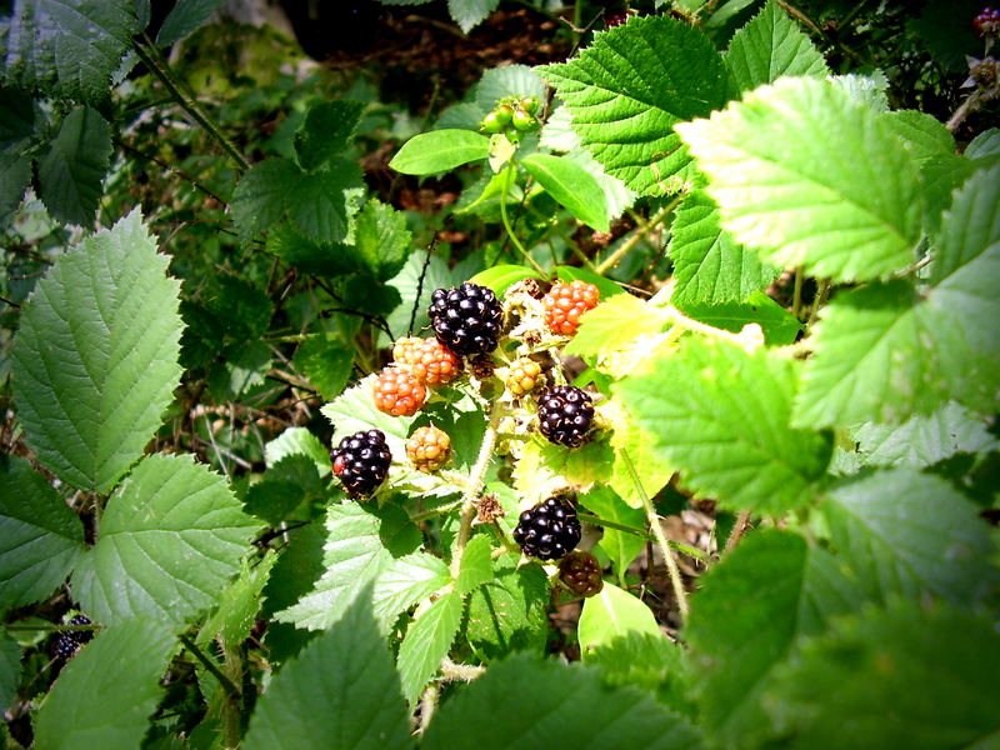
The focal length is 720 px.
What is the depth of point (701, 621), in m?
0.117
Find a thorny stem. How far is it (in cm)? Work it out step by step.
Pixel: (660, 539)
Endpoints: (626, 451), (686, 618)
Span in the image = √((686 − 626)² + (618 − 451)²) = 177 px
Physical span ≈ 4.4 cm
Depth = focal length × physical span ÷ span in the image = 720 × 4.4 ÷ 177 = 17.9 cm
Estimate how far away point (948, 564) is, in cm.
11.1
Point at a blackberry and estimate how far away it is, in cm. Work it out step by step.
Pixel: (466, 319)
Endpoints: (433, 294), (496, 341)
Span in the image = √((496 − 433)² + (341 − 294)²) = 79 px
Physical span ≈ 2.1 cm
Depth = focal length × physical span ÷ span in the image = 720 × 2.1 ÷ 79 = 19.1 cm
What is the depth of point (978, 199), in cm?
12.8
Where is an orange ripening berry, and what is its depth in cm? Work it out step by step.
Pixel: (426, 360)
Endpoints: (393, 346), (460, 373)
Span in the image = √((460 − 393)² + (373 − 346)²) = 72 px
Physical span ≈ 2.0 cm
Depth = focal length × physical span ÷ span in the image = 720 × 2.0 ÷ 72 = 20.0 cm
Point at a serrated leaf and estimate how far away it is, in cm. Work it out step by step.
Pixel: (98, 355)
Endpoints: (73, 485), (135, 210)
Span in the image = √((135 − 73)² + (485 − 210)²) = 282 px
Physical span ≈ 7.9 cm
Depth = focal length × physical span ÷ span in the image = 720 × 7.9 ÷ 282 = 20.2 cm
